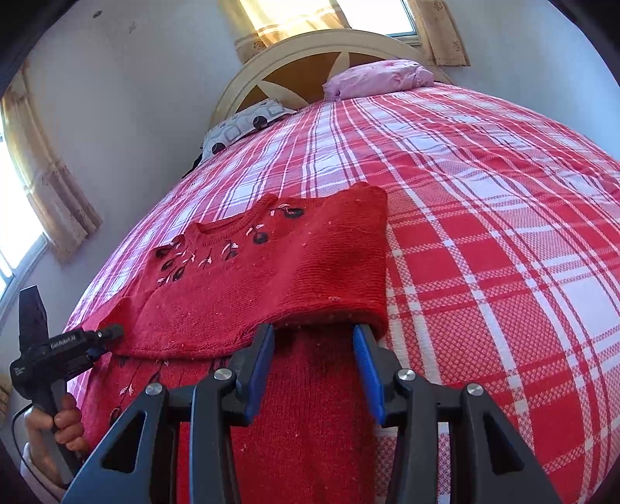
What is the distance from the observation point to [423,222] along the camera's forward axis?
18.7 centimetres

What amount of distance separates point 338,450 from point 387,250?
0.143 m

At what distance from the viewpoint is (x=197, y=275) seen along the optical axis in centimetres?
25.9

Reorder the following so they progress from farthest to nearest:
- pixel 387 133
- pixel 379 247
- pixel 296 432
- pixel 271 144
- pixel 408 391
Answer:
pixel 271 144
pixel 387 133
pixel 379 247
pixel 296 432
pixel 408 391

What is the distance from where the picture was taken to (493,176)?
0.200 metres

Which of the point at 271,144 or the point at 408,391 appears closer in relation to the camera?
the point at 408,391

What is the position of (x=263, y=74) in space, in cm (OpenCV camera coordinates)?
(-34.5, -133.9, 122.9)

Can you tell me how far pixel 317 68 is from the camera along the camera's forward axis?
118.4 cm

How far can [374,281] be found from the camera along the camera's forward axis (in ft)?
0.450

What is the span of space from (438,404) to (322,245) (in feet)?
0.399

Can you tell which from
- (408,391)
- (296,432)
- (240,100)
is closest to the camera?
(408,391)

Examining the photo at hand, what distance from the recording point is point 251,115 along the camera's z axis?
112.3 centimetres

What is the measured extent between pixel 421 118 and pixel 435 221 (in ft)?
1.380

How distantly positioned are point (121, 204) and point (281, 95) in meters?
1.401

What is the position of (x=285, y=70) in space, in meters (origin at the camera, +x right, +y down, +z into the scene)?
(-0.190, -1.338, 1.205)

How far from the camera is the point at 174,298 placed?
237 mm

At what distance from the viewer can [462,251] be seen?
0.147 metres

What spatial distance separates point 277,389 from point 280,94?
1.778 meters

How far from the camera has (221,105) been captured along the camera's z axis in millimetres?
1403

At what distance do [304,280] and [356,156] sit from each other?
28.8cm

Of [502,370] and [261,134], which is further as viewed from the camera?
[261,134]

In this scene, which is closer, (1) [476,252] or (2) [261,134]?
(1) [476,252]

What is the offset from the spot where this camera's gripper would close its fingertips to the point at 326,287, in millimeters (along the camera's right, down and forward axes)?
(7, -25, 6)

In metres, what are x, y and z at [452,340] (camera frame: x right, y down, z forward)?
(0.074, 0.039, 0.106)

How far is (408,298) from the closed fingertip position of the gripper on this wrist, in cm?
6.1

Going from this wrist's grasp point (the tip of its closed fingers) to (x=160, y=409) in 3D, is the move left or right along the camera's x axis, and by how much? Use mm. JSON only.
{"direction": "left", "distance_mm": 50}

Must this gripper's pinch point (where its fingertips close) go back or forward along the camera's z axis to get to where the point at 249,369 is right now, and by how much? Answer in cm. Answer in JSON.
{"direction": "back", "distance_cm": 4.9}
